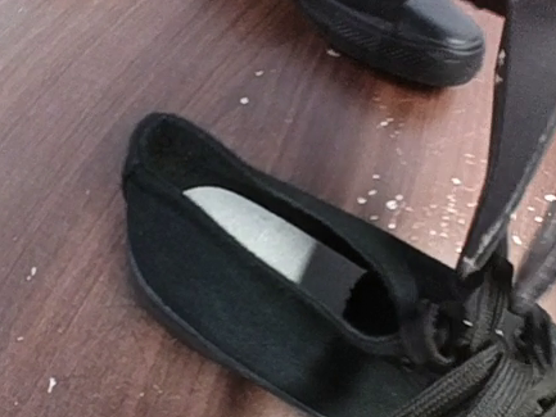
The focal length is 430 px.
Euclidean the spot at pixel (59,189)–the spot at pixel (389,243) (centimetres) = 14
the spot at pixel (28,3) z distance from camera (centimetres) = 23
farther target (the spot at pixel (59,189), the spot at pixel (256,19)) = spot at pixel (256,19)
measured depth of the spot at pixel (506,416) (centimetres) = 9
